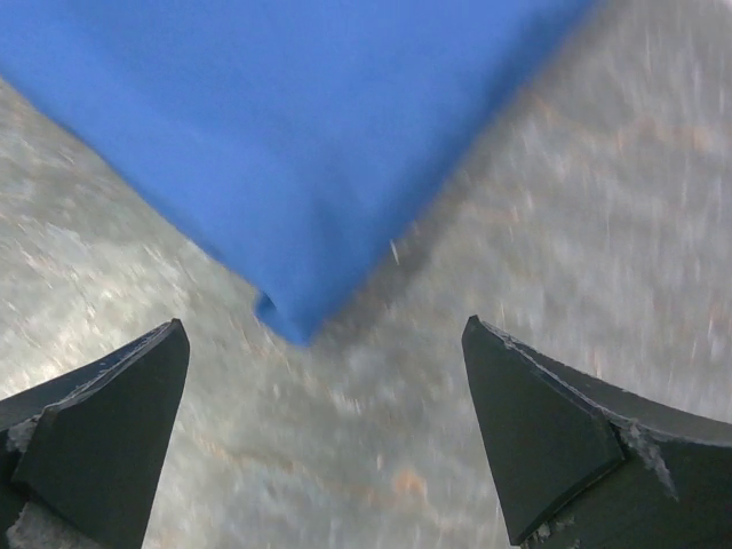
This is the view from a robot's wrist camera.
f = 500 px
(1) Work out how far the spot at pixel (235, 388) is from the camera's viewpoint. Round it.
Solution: I'd estimate 28 cm.
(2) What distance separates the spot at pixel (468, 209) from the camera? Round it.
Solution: Around 33 cm.
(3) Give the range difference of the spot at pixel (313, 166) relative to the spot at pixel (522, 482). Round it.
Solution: About 12 cm further away.
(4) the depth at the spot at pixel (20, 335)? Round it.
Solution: I'd estimate 27 cm.
